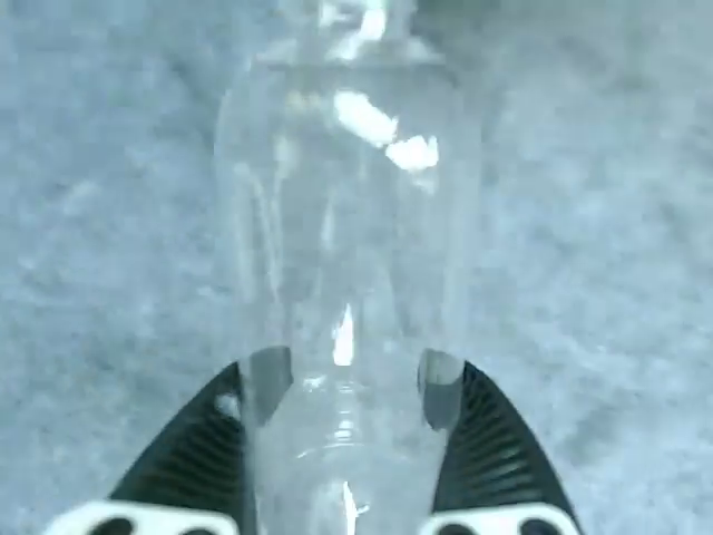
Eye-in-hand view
Question: Which of the two, the spot at pixel (484, 410) or the spot at pixel (60, 317), is further from the camera?
Answer: The spot at pixel (60, 317).

Question: The spot at pixel (440, 78) — depth? Round it. Say it as you would aloud.
Answer: Thirteen centimetres.

Question: The spot at pixel (153, 436) or the spot at pixel (137, 223), which one's closer?
Answer: The spot at pixel (137, 223).

Question: how far is the spot at pixel (55, 358) from the spot at pixel (621, 288) in real life
Round it. Say it as you would aloud.
Answer: Eighteen centimetres.

Question: Let me know the depth of the spot at pixel (621, 288). Round it. Say it as you would aloud.
Answer: Fifteen centimetres.

